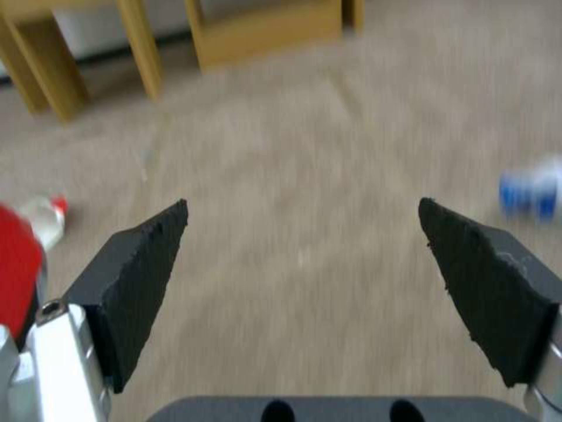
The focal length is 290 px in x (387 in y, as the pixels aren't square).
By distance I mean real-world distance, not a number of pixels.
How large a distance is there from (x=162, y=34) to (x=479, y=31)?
138.0 cm

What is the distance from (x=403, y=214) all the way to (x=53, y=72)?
3.756ft

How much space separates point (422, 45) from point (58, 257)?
111.3 centimetres

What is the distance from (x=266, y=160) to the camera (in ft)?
2.114

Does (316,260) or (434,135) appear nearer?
(316,260)

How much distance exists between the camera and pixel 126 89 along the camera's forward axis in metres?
1.087

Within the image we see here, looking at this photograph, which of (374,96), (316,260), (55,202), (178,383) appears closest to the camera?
(178,383)

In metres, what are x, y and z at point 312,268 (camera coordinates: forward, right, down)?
(0.439, 0.047, 0.065)

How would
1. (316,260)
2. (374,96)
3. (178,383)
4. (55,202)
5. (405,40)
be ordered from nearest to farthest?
(178,383) → (316,260) → (55,202) → (374,96) → (405,40)

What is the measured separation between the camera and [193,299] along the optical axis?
432mm

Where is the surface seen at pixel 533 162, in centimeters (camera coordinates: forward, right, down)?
(52.8, 46.5, -6.8)

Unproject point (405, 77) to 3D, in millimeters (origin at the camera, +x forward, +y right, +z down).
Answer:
(831, 359, -292)

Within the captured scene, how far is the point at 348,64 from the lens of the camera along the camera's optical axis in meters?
0.955

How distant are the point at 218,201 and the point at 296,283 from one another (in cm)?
22.9

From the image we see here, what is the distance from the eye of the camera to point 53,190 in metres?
0.680

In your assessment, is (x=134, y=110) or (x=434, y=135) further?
(x=134, y=110)

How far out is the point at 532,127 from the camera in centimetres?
59.7

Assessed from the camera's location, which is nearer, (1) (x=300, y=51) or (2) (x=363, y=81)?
(2) (x=363, y=81)

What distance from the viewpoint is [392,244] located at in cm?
45.1

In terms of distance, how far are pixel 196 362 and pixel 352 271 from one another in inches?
9.28

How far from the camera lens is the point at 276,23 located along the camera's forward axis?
1.110 m

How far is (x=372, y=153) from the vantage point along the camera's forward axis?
60.9cm

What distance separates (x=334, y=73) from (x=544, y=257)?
0.672 m
